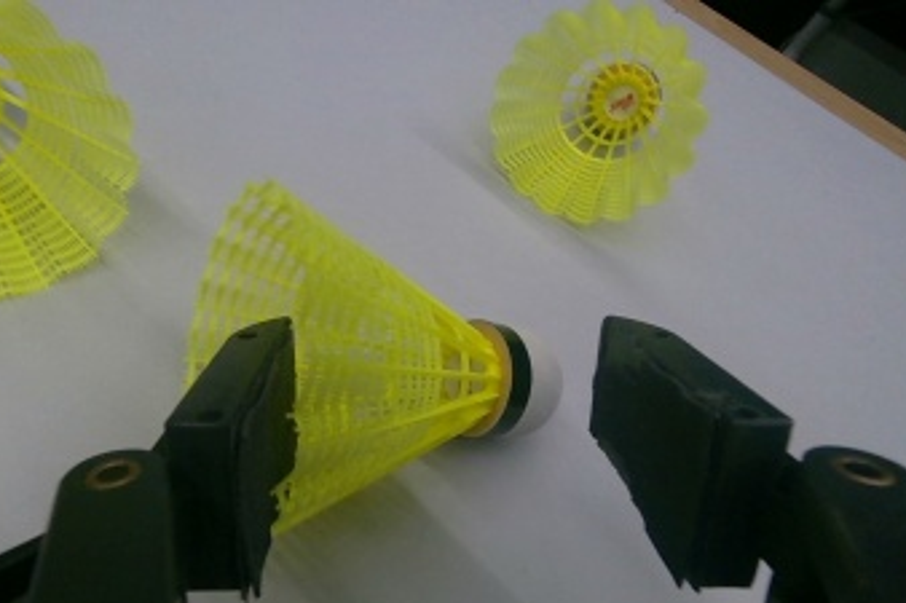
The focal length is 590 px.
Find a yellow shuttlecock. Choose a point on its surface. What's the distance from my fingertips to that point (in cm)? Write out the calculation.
Where the fingertips would meet: pixel (441, 355), depth ≈ 11.2 cm
Yellow shuttlecock: pixel (599, 116), depth ≈ 22.3 cm
Forward = object depth − fingertip depth = 22.3 − 11.2 = 11.1 cm
Right of the fingertips ≈ 6.9 cm
Down from the fingertips ≈ -8.5 cm
Total distance = √(forward² + right² + down²) = √(11.1² + 6.9² + (-8.5)²) = 15.6 cm
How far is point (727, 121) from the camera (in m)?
0.269
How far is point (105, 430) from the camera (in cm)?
12.2
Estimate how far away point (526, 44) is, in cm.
18.1
